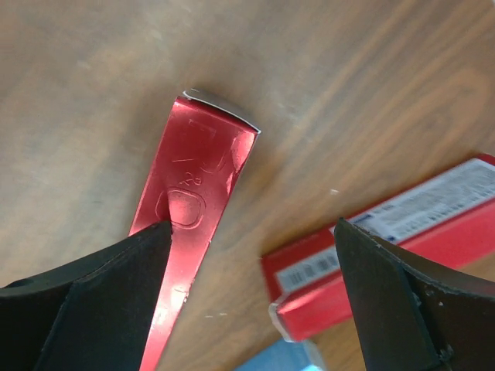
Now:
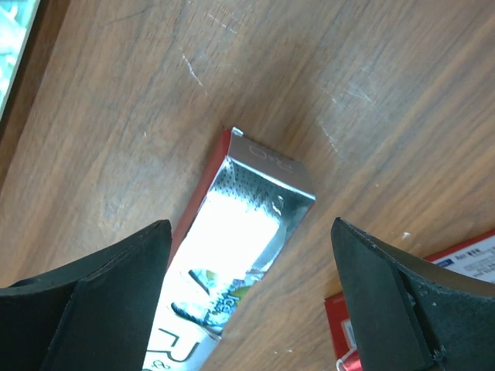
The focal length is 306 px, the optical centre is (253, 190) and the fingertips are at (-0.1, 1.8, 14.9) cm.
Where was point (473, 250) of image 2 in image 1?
[387, 206]
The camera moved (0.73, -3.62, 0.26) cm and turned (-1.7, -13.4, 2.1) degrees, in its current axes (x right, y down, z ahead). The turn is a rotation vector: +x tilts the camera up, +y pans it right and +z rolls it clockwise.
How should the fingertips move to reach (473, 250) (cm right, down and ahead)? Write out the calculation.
Match in image 1: (387, 206)
Lens distortion: small
With the camera's turn undone = (387, 206) rotated by (1.7, 13.4, -2.1) degrees = (484, 191)
Parallax in y = 191 − 250 = -59 px
Pixels from centre = 191 − 190 = 1 px
Depth = (focal length × move down − pixels from centre × move ahead) ÷ parallax = (306 × (-3.62) − 1 × 0.26) ÷ (-59) = (-1107.72 − 0.26) ÷ (-59) = -1107.98 ÷ (-59) = 18.8 cm
Right of the camera ≈ 13.8 cm
Down from the camera ≈ 3.8 cm
From the fingertips = (right, down, depth) − fingertips = (13.8, 3.8, 18.8) − (-0.1, 1.8, 14.9) = (13.9, 2.0, 3.9) cm
Between the fingers? no
